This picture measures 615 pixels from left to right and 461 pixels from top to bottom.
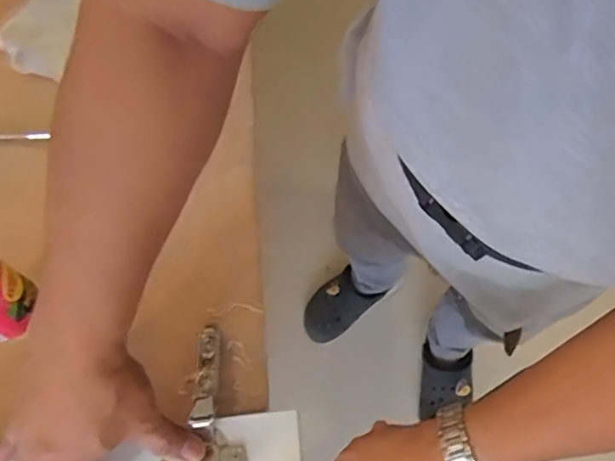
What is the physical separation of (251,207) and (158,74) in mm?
275

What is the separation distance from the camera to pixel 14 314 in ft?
1.596

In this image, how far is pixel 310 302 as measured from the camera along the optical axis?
130.8 cm

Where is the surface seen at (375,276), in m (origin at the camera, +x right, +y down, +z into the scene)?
(0.141, 0.093, 1.176)

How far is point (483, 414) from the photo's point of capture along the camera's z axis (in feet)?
1.221

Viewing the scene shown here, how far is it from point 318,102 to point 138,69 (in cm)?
86.6

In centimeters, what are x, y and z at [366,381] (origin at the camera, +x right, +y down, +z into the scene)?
(12.7, 31.8, 123.2)

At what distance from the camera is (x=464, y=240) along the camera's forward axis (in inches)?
14.93

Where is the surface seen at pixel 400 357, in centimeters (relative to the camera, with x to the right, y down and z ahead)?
(20.1, 27.2, 124.1)

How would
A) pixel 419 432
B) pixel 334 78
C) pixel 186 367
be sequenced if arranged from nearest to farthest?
pixel 419 432 → pixel 186 367 → pixel 334 78

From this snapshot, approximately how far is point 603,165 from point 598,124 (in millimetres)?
22

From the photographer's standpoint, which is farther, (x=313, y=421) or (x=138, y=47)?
(x=313, y=421)

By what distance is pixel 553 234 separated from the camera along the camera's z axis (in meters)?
0.304

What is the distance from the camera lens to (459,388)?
3.796 feet

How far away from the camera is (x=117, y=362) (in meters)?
0.396

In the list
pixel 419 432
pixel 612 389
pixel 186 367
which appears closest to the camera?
pixel 612 389

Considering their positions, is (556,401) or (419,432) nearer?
(556,401)

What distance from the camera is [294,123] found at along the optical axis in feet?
3.667

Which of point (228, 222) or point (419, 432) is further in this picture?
point (228, 222)

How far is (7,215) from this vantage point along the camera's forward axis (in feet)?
1.846

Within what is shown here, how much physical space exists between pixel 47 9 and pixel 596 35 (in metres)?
0.619

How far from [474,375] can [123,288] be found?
94.8cm

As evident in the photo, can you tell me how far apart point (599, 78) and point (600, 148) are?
0.120 feet
